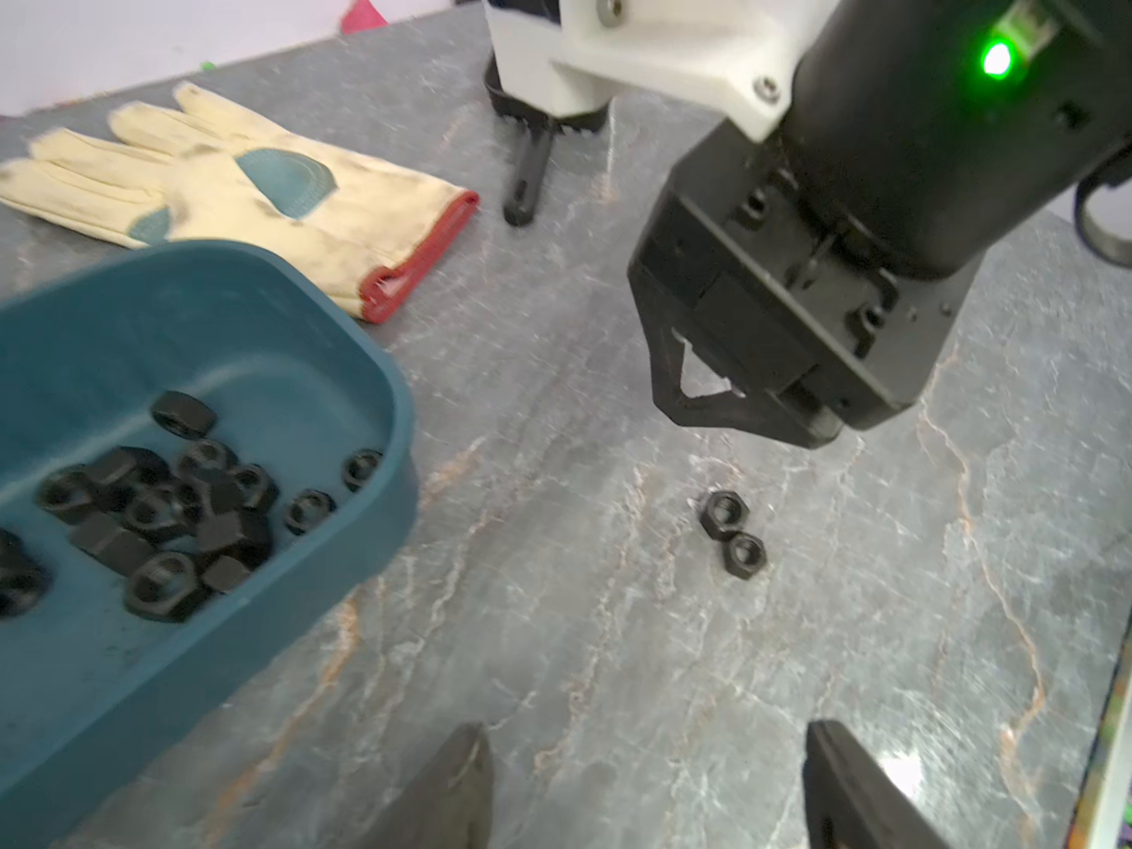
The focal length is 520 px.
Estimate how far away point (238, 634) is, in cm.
16.5
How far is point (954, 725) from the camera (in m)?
0.227
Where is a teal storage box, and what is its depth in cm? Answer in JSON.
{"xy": [43, 703], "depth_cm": 18.8}
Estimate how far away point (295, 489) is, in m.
0.242
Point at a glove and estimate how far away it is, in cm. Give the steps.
Position in the image: (207, 171)
Edges: (53, 131), (436, 258)
Size in pixels = √((436 - 53)² + (258 - 131)²) = 404 px
Real size ≈ 25.5 cm
Depth = focal length · real size / size in pixels = 520 · 25.5 / 404 = 32.8 cm
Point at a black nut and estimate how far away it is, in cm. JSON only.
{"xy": [181, 411], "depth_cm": 23.4}
